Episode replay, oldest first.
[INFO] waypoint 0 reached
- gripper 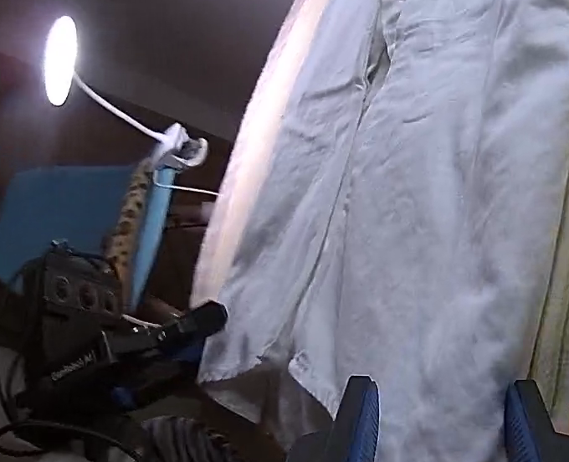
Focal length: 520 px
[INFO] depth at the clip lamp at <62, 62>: 22.5 in
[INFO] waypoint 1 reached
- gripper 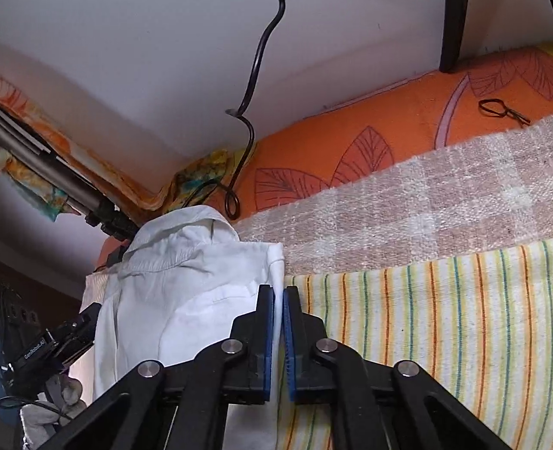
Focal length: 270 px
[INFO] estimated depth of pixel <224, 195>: 8.6 in
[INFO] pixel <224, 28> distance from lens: 6.1 in
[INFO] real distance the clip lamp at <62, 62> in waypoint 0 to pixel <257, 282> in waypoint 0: 18.4 in
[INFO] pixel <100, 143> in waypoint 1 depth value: 9.5 in
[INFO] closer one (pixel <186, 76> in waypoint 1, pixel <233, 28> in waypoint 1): pixel <233, 28> in waypoint 1
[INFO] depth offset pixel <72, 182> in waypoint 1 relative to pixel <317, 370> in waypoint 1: 6.6 in
